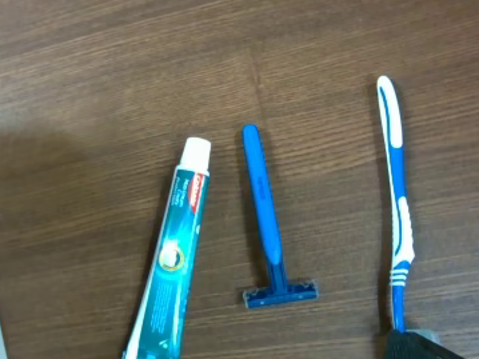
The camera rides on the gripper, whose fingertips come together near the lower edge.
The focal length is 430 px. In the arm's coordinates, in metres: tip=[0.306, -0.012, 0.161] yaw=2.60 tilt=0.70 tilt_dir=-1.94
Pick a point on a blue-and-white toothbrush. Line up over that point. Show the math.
Blue-and-white toothbrush: at (387, 100)
Spot straight below the gripper: (230, 322)
Error right in the picture ≈ 0.101 m
Error up in the picture ≈ 0.132 m
Picture right, in the arm's axes = (cos(yaw), sin(yaw)) = (cos(2.60), sin(2.60)) = (-0.857, 0.516)
Picture up, in the arm's axes = (-sin(yaw), cos(yaw)) = (-0.516, -0.857)
Move = error right × picture right + error up × picture up = 0.101 × (-0.857, 0.516) + 0.132 × (-0.516, -0.857) = (-0.155, -0.061) m
Goal = tip + move = (0.306, -0.012) + (-0.155, -0.061) = (0.151, -0.073) m
Distance to move = √((-0.155)² + (-0.061)²) = 0.167 m
Lined up to begin with (within 0.02 m)? 0.167 ≥ 0.02, so no
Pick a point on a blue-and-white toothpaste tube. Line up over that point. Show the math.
Blue-and-white toothpaste tube: at (151, 354)
Spot straight below the gripper: (230, 322)
Error right in the picture ≈ -0.046 m
Error up in the picture ≈ -0.018 m
Picture right, in the arm's axes = (cos(yaw), sin(yaw)) = (cos(2.60), sin(2.60)) = (-0.857, 0.516)
Picture up, in the arm's axes = (-sin(yaw), cos(yaw)) = (-0.516, -0.857)
Move = error right × picture right + error up × picture up = -0.046 × (-0.857, 0.516) + (-0.018) × (-0.516, -0.857) = (0.049, -0.008) m
Goal = tip + move = (0.306, -0.012) + (0.049, -0.008) = (0.355, -0.020) m
Distance to move = √(0.049² + (-0.008)²) = 0.050 m
Lined up to begin with (within 0.02 m)? 0.050 ≥ 0.02, so no
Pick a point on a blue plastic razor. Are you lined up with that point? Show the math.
Blue plastic razor: at (284, 292)
Spot straight below the gripper: (230, 322)
Error right in the picture ≈ 0.032 m
Error up in the picture ≈ 0.017 m
Picture right, in the arm's axes = (cos(yaw), sin(yaw)) = (cos(2.60), sin(2.60)) = (-0.857, 0.516)
Picture up, in the arm's axes = (-sin(yaw), cos(yaw)) = (-0.516, -0.857)
Move = error right × picture right + error up × picture up = 0.032 × (-0.857, 0.516) + 0.017 × (-0.516, -0.857) = (-0.036, 0.002) m
Goal = tip + move = (0.306, -0.012) + (-0.036, 0.002) = (0.270, -0.010) m
Distance to move = √((-0.036)² + 0.002²) = 0.036 m
Lined up (within 0.02 m)? 0.036 ≥ 0.02, so no
